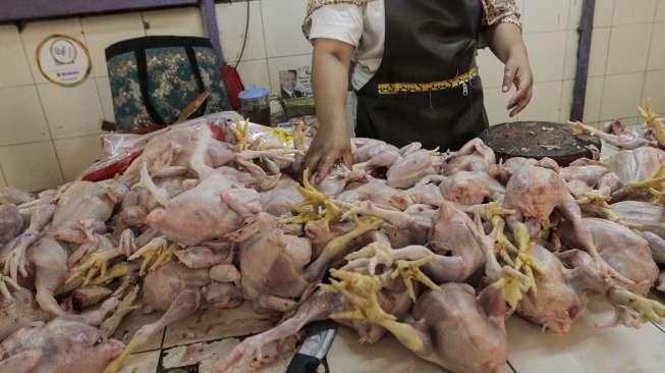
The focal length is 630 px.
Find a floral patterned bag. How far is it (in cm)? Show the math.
Pixel: (163, 80)
Endpoints: (111, 85), (220, 74)
Size in pixels = sqrt((220 - 111)^2 + (85 - 74)^2) = 110 px
True size: about 40.5 cm
Depth = focal length * true size / size in pixels = 630 * 40.5 / 110 = 232.0 cm
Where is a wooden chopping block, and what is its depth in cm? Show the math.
Pixel: (539, 142)
Endpoints: (480, 136), (600, 147)
Size in pixels = sqrt((600 - 480)^2 + (147 - 136)^2) = 121 px
True size: about 32.0 cm
Depth = focal length * true size / size in pixels = 630 * 32.0 / 121 = 166.6 cm
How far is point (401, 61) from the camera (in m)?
1.907
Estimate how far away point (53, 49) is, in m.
2.599
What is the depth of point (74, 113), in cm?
274.5
